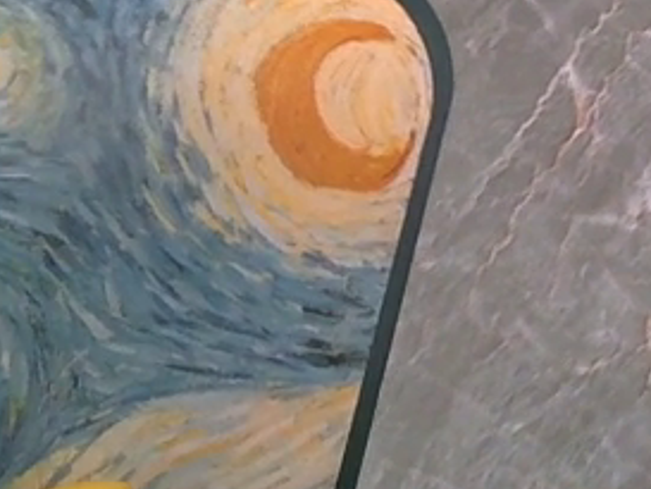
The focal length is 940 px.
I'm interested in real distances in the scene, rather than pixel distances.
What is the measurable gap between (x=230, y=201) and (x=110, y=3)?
24 mm

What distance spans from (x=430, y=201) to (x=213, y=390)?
9.4 centimetres

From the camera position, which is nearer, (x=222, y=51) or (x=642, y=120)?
(x=222, y=51)

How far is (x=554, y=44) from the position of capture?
0.19m

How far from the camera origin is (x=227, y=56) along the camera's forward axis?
0.334 ft

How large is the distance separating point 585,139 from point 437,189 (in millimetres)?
35

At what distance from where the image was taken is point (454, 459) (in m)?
0.19

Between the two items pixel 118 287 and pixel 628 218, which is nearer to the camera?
pixel 118 287

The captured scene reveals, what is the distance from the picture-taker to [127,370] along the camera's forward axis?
0.325 feet

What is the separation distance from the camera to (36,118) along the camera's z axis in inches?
3.83

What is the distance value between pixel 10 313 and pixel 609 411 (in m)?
0.14

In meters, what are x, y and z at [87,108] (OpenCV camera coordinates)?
(-0.024, -0.014, 0.098)

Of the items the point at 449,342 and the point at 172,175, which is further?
the point at 449,342

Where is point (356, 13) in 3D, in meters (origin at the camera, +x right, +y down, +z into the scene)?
(0.004, -0.026, 0.105)

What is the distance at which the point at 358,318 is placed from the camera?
10.5cm

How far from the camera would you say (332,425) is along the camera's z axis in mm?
104

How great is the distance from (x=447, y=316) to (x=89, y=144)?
10.3cm

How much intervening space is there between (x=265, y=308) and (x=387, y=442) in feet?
0.29

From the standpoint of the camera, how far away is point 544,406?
0.19m

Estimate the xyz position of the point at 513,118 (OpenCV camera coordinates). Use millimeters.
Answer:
(39, -26, 191)

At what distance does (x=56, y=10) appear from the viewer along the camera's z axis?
0.10m
